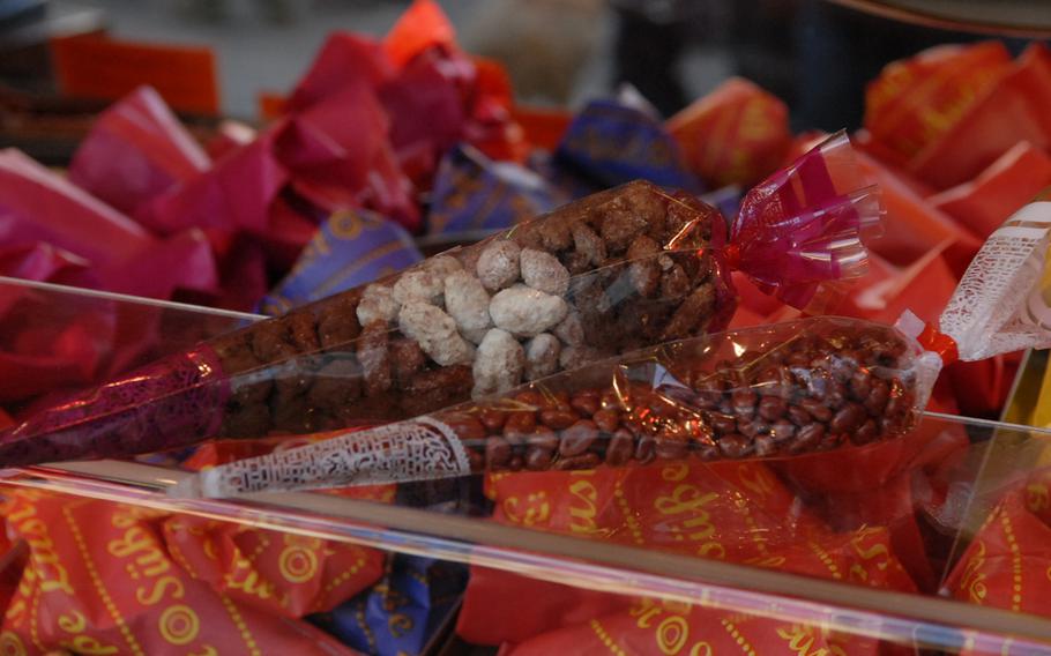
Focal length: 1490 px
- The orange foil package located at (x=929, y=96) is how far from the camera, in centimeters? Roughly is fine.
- About 79 cm from the camera.
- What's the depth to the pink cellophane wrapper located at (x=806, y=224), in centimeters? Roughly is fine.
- It's roughly 46 cm from the lens.
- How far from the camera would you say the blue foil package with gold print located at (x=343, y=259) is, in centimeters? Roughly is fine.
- I'd estimate 61 cm.
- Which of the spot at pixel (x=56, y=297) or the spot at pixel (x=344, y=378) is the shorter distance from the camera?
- The spot at pixel (x=344, y=378), I think.
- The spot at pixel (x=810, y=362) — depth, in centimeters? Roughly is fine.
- 44 cm.
